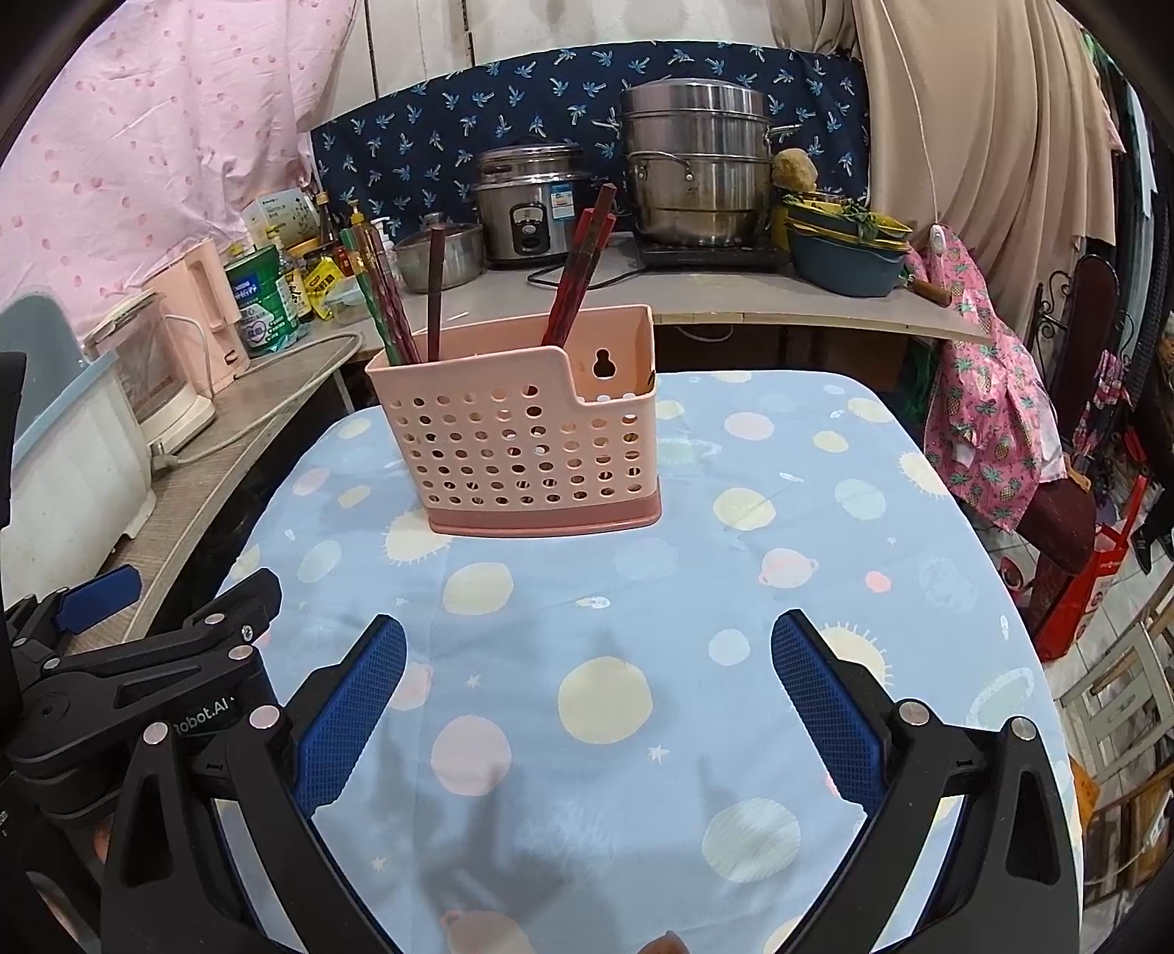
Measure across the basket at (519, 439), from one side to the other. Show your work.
Actual span ≈ 16.0 cm
Opposite edges: (506, 318), (530, 536)
Apparent span = √((530 - 506)² + (536 - 318)²) = 219 px
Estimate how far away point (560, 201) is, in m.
0.745
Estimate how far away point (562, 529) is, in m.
0.335
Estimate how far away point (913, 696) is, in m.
0.199
